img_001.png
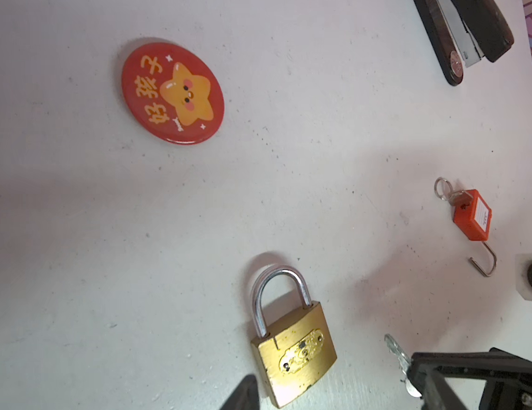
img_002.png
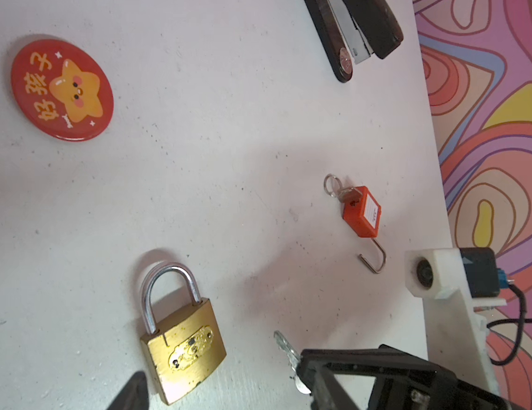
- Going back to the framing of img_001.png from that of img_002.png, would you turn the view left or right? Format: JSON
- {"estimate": "left"}
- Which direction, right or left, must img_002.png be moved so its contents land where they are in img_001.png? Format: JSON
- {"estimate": "right"}
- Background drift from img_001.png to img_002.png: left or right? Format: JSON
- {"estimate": "left"}
